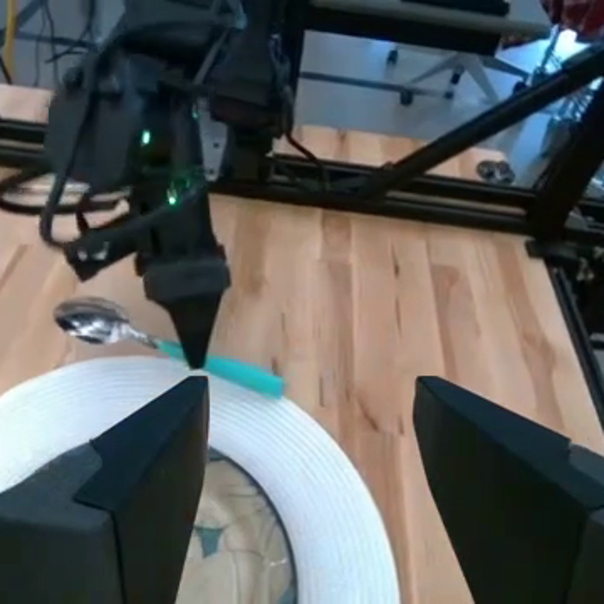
Question: How much lateral travel brings the tool tip in line with the teal handle? Give it in inches. Format: JSON Positive means right.
Answer: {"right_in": -1.0}

Question: How far away along the pointing direction is the teal handle from the gripper fingertips? Give it in inches. Format: JSON
Answer: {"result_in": 12.9}

